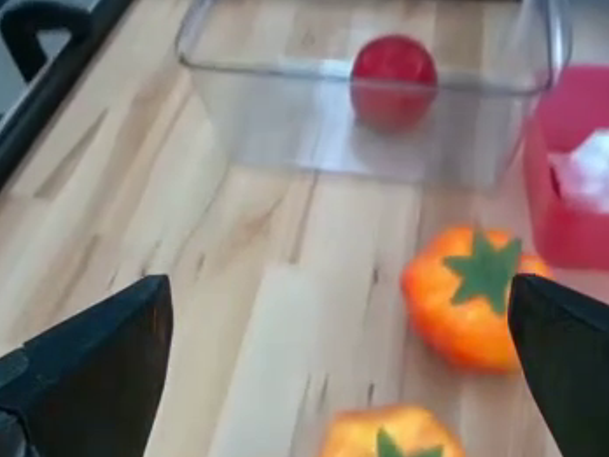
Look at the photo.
As seen from the camera, a string stretched from the gripper to the green leaf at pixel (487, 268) would run in which direction, right or left?
Right.
If a crop mistakenly cut the green leaf out of the photo, which half was kept, left or right?
Left.
